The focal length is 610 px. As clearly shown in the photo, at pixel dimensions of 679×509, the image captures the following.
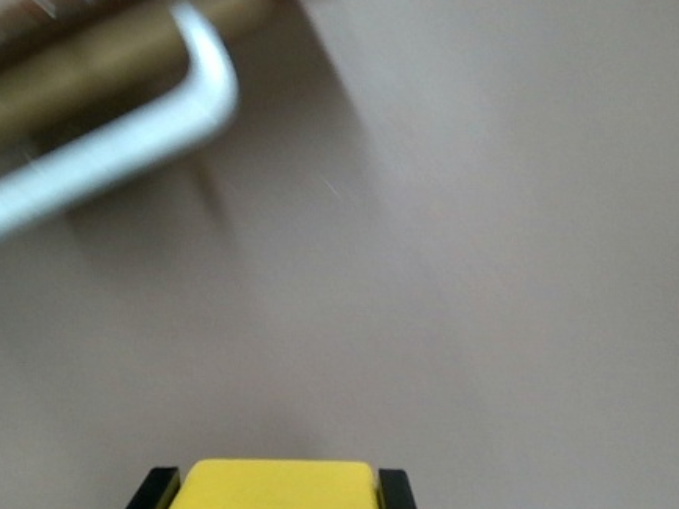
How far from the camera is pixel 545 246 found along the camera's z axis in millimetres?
346

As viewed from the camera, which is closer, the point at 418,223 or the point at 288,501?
the point at 288,501

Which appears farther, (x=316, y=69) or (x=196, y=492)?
(x=316, y=69)

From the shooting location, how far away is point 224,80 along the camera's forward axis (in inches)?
7.67

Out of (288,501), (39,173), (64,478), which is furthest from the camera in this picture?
(64,478)

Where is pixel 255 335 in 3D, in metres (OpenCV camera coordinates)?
(-0.047, 0.046, 0.337)

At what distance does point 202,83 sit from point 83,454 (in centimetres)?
23.9

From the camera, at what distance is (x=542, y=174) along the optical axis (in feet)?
1.138

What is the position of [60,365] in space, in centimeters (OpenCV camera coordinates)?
(-15.7, 6.2, 33.1)

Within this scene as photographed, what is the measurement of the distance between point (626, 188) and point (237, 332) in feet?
0.771

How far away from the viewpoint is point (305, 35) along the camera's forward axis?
34.2 centimetres

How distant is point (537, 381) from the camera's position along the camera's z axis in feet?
1.127

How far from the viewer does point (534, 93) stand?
1.140 feet

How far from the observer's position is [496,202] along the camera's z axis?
345mm

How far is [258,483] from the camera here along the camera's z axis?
15.5 cm

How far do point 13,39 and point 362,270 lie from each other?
0.707ft

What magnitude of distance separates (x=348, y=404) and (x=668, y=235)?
206mm

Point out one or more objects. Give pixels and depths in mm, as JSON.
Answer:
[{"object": "handle", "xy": [36, 193], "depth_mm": 185}]
